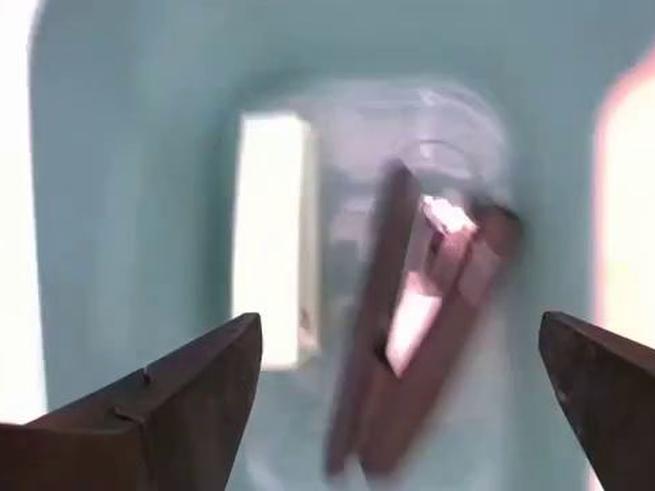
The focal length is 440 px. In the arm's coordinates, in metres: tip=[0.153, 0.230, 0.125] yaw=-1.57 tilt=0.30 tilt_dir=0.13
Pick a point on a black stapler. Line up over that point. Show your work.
Black stapler: pixel (444, 247)
Going straight down, the gripper lands at: (389, 278)
Offset right in the picture ≈ 0.025 m
Offset up in the picture ≈ 0.015 m
Picture right, in the arm's axes = (cos(yaw), sin(yaw)) = (cos(-1.57), sin(-1.57)) = (0.001, -1.000)
Picture up, in the arm's axes = (-sin(yaw), cos(yaw)) = (1.000, 0.001)
Move = offset right × picture right + offset up × picture up = 0.025 × (0.001, -1.000) + 0.015 × (1.000, 0.001) = (0.015, -0.025) m
New position = tip + move = (0.153, 0.230) + (0.015, -0.025) = (0.168, 0.205) m
Distance to move = √(0.015² + (-0.025)²) = 0.029 m
Lined up already (within 0.02 m)? 0.029 ≥ 0.02, so no
